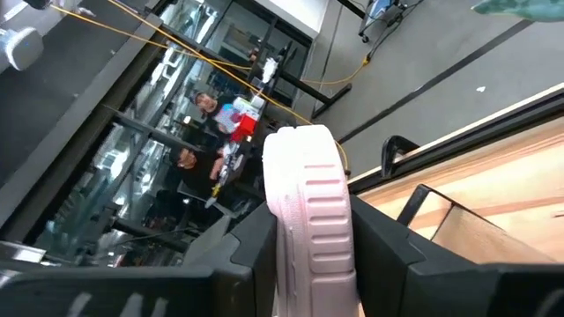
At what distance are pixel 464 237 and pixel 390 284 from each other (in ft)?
0.502

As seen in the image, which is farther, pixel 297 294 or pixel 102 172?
pixel 102 172

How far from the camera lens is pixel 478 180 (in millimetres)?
362

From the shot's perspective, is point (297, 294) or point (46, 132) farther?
point (46, 132)

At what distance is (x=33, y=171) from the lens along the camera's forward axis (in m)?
2.825

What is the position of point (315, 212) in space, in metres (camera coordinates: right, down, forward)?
(0.008, 0.016, 0.084)

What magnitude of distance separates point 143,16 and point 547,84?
4713 mm

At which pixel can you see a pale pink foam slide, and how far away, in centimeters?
(307, 211), 8.4 centimeters

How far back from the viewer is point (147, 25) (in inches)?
160.07

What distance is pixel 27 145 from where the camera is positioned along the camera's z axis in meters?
2.885

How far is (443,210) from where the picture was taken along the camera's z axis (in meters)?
0.209

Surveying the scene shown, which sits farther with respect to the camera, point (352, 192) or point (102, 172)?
point (102, 172)

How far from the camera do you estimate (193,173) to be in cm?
351.0

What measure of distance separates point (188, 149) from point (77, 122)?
1224mm

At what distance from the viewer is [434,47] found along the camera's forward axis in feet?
7.149

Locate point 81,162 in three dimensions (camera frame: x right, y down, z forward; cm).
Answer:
(-230.8, 3.8, 317.0)

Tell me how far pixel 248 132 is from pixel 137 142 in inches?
75.09

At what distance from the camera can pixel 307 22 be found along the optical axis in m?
5.506
